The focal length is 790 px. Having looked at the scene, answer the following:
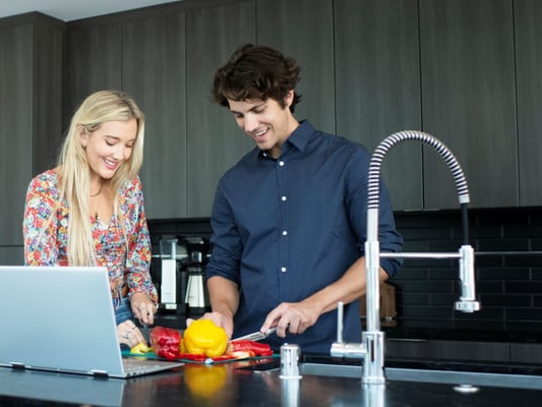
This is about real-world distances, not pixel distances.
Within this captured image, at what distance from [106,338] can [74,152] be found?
2.92ft

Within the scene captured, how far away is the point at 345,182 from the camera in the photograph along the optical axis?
237 cm

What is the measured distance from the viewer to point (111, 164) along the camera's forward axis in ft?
7.93

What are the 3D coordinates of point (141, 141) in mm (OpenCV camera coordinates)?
(-417, -199, 2539)

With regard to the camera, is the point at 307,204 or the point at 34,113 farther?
the point at 34,113

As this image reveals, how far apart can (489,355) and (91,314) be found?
7.49 feet

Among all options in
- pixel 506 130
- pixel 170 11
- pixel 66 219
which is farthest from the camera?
pixel 170 11

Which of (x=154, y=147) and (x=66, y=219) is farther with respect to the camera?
(x=154, y=147)

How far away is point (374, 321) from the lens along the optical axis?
59.2 inches

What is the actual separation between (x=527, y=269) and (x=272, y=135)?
218 cm

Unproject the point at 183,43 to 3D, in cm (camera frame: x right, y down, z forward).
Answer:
(-52, -95, 466)

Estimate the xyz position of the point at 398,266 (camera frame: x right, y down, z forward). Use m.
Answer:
(0.37, 0.18, 2.30)

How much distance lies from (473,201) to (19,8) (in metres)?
2.99

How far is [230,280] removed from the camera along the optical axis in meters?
2.54

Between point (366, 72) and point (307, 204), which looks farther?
point (366, 72)

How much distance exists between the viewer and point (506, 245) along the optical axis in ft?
13.4

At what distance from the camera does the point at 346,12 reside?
13.7ft

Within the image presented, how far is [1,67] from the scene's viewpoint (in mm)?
5003

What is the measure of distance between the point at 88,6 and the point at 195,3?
27.6 inches

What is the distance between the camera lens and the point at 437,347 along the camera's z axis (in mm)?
3569

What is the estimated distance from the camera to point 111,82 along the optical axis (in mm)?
4902

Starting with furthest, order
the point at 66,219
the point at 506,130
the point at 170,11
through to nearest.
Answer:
the point at 170,11 → the point at 506,130 → the point at 66,219

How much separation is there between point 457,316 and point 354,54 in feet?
4.85
